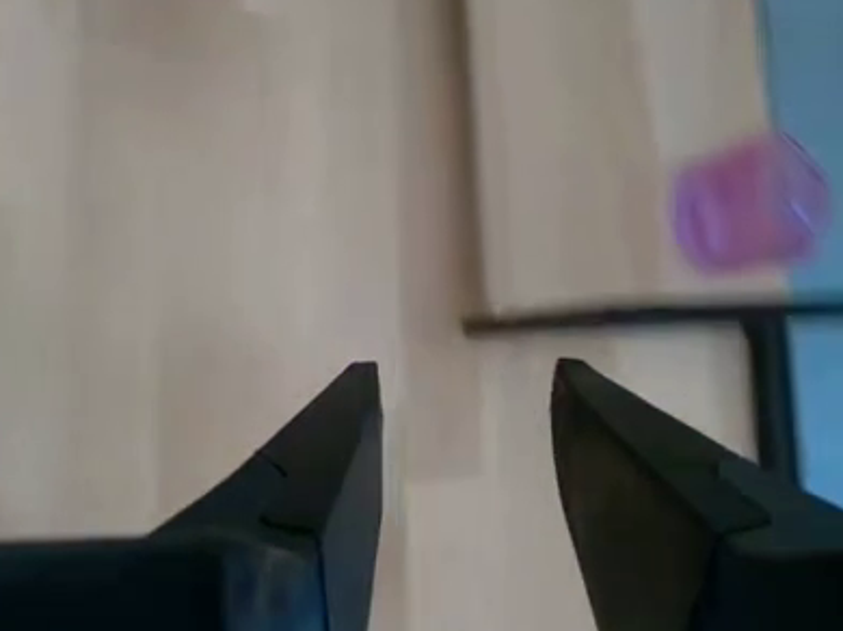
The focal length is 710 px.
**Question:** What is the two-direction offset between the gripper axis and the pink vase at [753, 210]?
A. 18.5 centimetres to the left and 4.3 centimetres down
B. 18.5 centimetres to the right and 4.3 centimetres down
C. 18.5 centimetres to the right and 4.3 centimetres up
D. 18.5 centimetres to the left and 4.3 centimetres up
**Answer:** B

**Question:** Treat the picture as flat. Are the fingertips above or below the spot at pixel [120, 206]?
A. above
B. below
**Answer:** B

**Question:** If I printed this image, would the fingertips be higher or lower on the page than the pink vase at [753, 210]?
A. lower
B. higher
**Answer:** A

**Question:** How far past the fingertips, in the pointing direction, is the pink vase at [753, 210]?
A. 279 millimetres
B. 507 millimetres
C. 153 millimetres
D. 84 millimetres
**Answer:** A

